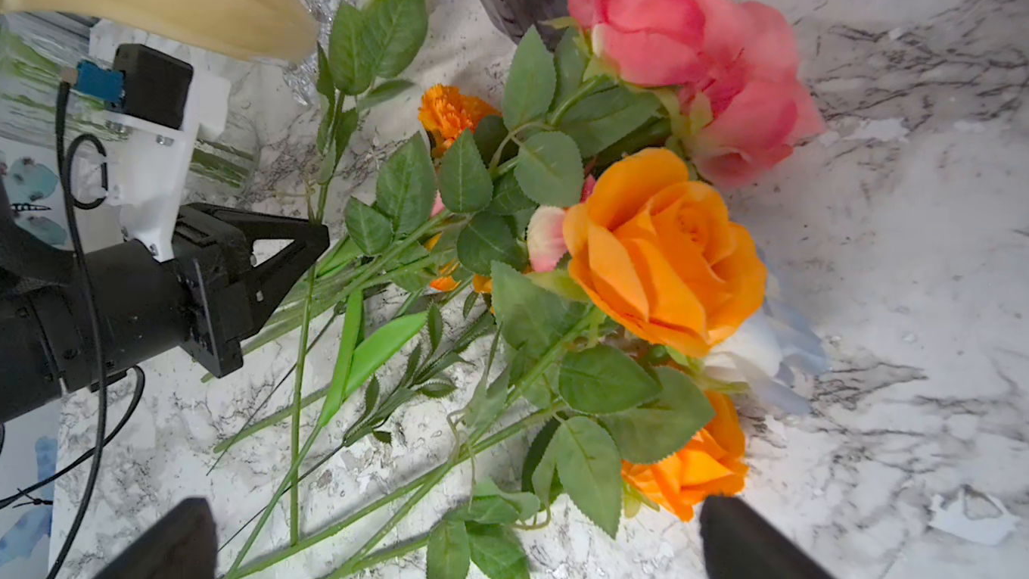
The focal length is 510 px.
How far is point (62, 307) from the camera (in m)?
0.20
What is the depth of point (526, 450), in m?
0.30
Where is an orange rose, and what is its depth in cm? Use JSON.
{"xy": [666, 266], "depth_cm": 17.5}
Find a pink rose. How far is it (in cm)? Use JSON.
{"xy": [696, 42], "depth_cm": 20.9}
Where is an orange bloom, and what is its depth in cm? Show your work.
Position in the image: (707, 471)
Edge pixels: (653, 501), (740, 427)
Apparent size = √((740 − 653)² + (501 − 427)²) = 114 px
Real size ≈ 5.0 cm
Depth = focal length × real size / apparent size = 510 × 5.0 / 114 = 22.4 cm
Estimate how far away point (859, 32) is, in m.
0.24
